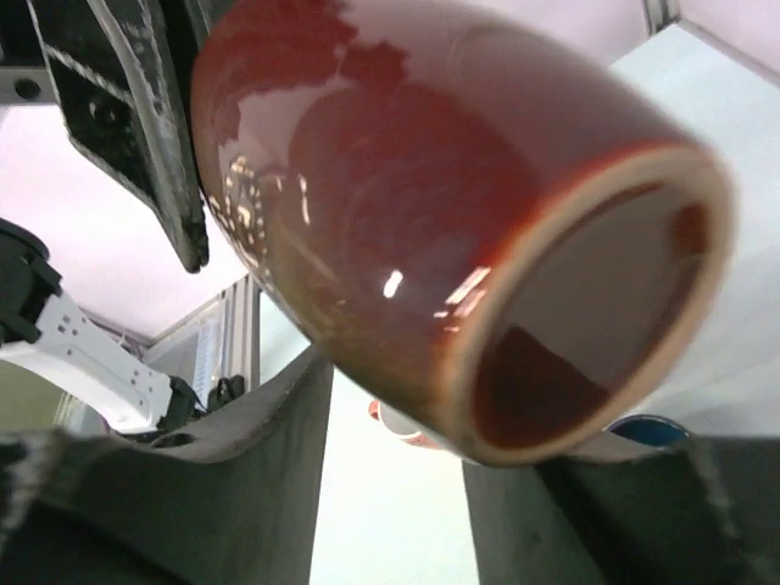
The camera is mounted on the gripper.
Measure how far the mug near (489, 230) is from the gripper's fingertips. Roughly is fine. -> 11 cm
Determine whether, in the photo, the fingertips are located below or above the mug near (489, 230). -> below
